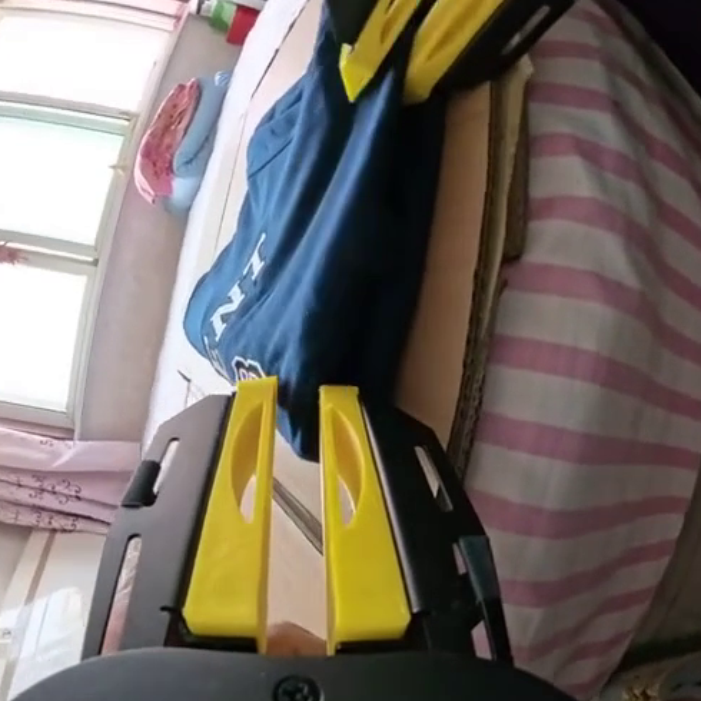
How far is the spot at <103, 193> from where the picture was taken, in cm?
292.7 cm
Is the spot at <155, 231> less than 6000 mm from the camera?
yes
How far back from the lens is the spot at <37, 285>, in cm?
268.5 cm
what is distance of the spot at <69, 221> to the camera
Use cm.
278.7 cm
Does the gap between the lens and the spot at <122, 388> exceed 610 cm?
no
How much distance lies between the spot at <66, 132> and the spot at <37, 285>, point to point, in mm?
1433 mm
